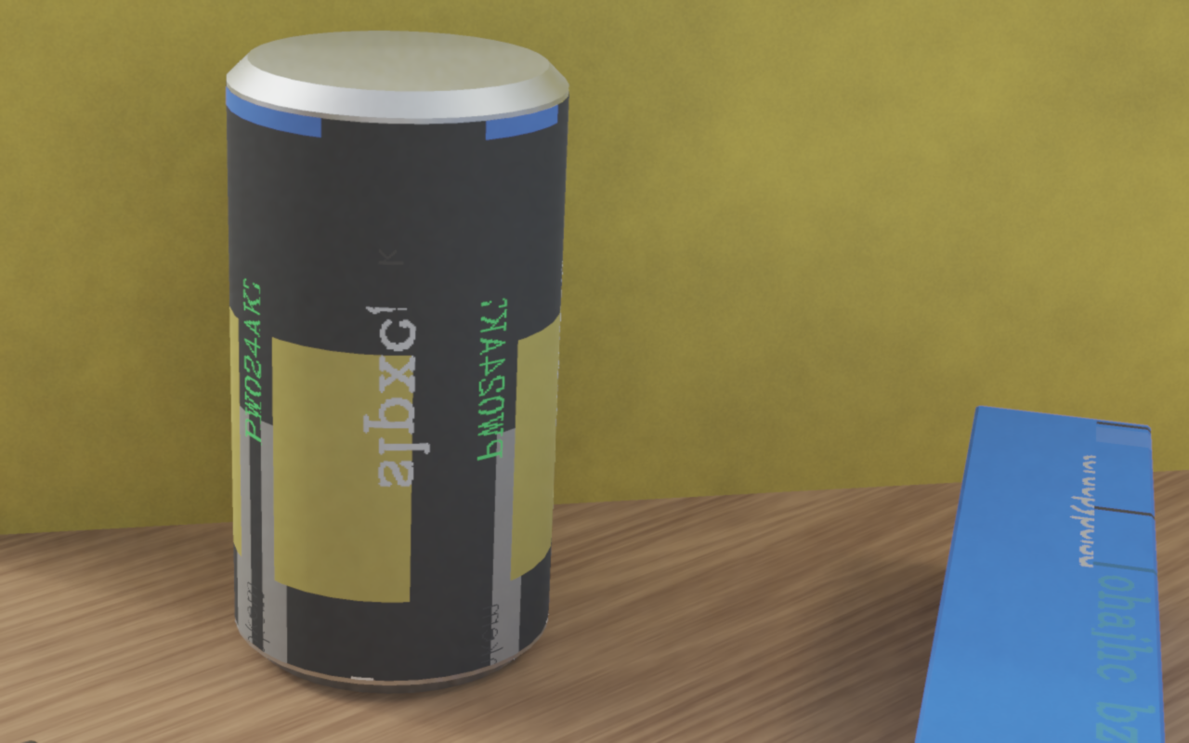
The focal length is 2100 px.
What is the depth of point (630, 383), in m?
0.505
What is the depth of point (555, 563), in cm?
47.9
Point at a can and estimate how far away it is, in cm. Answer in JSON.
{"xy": [394, 352], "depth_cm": 39.0}
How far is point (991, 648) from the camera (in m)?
0.358
